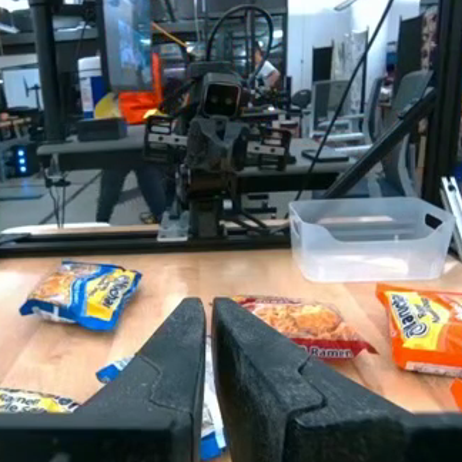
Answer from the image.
Query: If the picture were flipped upside down, would the blue packet at (x=213, y=447) be below the blue-and-yellow packet at (x=83, y=295)?
Result: No.
Query: Suppose the blue-and-yellow packet at (x=83, y=295) gets packed so it sits right over the blue packet at (x=213, y=447). In the photo, does the blue-and-yellow packet at (x=83, y=295) move left or right?
Result: Right.
Query: Exchanging the blue-and-yellow packet at (x=83, y=295) with the blue packet at (x=213, y=447), does the blue packet at (x=213, y=447) travel toward the image's left or right side?
Result: Left.
Query: After turning the picture upside down, would the blue-and-yellow packet at (x=83, y=295) end up nearer the top edge than the blue packet at (x=213, y=447)?
Result: No.
Query: If the blue-and-yellow packet at (x=83, y=295) were moved to exactly where the blue packet at (x=213, y=447) is, would it look smaller in the photo?
Result: No.
